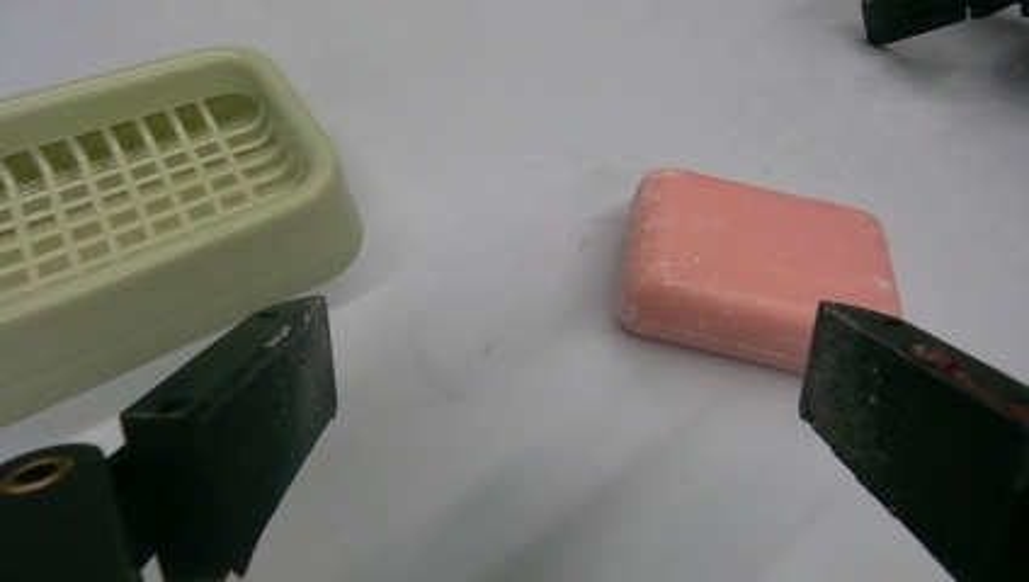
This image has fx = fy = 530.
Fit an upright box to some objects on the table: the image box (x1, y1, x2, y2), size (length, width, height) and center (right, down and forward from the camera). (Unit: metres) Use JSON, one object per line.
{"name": "pink soap bar", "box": [616, 170, 900, 373], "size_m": [0.073, 0.050, 0.030], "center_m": [0.069, -0.003, 0.160]}

